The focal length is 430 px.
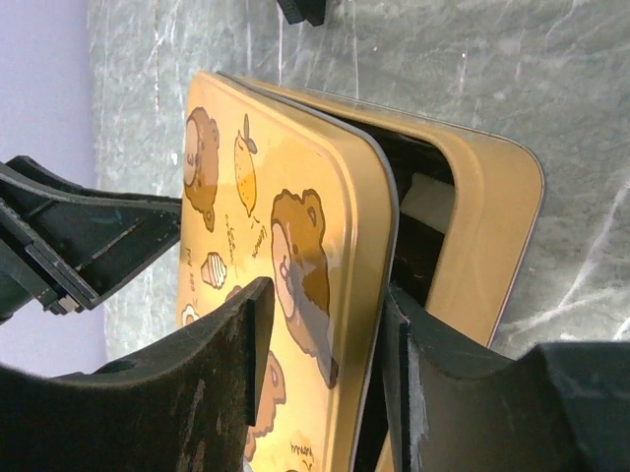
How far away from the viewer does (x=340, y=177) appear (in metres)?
0.11

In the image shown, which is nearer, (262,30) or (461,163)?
(461,163)

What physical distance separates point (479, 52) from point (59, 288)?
0.840 ft

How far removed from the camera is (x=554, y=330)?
0.521ft

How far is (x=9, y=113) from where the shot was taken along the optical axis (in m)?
0.62

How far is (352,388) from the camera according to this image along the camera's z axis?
128mm

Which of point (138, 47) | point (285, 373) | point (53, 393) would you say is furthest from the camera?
point (138, 47)

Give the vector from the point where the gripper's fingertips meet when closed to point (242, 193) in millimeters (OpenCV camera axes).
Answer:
(-34, -36, 32)

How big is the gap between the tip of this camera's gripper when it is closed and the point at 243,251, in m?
0.05

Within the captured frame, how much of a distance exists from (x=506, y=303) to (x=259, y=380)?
0.347 feet

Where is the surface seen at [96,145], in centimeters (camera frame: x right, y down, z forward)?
(-32.7, -13.7, 65.9)

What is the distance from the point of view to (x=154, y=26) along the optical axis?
0.44 meters

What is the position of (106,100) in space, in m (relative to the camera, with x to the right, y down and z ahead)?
(-0.284, -0.186, 0.599)

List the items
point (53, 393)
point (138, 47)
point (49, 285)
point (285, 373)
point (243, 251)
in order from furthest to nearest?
point (138, 47), point (49, 285), point (243, 251), point (285, 373), point (53, 393)

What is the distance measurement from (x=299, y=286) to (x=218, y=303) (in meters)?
0.09

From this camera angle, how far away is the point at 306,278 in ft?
0.45

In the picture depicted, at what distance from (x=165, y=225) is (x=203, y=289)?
0.07 m

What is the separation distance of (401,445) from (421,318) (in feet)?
0.10

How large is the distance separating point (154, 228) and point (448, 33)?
0.20m

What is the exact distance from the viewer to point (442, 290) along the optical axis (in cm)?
12.8

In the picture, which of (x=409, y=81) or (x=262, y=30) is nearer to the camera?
(x=409, y=81)

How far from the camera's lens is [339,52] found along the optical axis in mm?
237

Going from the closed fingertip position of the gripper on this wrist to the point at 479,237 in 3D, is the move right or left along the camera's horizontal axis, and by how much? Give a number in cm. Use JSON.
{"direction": "right", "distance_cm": 4.9}

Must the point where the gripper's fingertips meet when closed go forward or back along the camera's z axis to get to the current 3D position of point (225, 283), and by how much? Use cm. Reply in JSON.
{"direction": "forward", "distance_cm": 5.8}

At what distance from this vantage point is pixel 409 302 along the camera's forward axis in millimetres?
118

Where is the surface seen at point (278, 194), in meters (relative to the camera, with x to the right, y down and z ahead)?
(-0.013, -0.015, 0.151)

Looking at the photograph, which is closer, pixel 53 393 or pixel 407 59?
pixel 53 393
